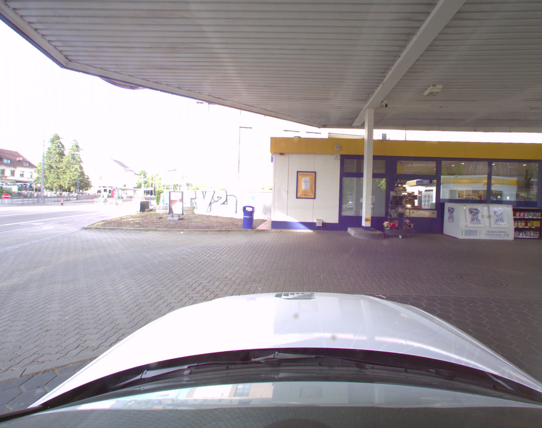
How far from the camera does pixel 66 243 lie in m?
8.65

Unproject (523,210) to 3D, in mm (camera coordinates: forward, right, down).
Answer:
(8247, 9465, -125)

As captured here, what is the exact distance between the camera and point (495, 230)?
762cm

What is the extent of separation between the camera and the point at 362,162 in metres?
8.99

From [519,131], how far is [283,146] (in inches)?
408

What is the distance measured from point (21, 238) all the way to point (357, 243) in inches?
488

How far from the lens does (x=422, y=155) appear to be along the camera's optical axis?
8.54 meters

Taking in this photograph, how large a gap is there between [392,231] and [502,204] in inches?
156

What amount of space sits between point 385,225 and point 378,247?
1629 millimetres

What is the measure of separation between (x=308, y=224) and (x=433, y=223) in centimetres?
480

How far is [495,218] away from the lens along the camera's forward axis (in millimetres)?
7598

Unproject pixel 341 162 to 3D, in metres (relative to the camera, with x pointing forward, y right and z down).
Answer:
(9.03, 2.76, -1.99)

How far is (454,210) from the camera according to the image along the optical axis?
8.03 meters

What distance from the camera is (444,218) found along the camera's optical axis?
8.59m

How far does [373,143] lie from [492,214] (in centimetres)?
465

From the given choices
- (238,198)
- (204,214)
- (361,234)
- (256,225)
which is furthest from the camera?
(204,214)

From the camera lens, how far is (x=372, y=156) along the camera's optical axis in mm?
8850

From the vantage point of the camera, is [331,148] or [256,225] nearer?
[331,148]

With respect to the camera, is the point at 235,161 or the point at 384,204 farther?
the point at 235,161

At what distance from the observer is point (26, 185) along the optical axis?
65391mm

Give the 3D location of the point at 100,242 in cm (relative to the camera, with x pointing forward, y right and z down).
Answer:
(872, -569, 92)

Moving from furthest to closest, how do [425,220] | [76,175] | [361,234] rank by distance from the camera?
[76,175]
[425,220]
[361,234]

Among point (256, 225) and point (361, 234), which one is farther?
point (256, 225)
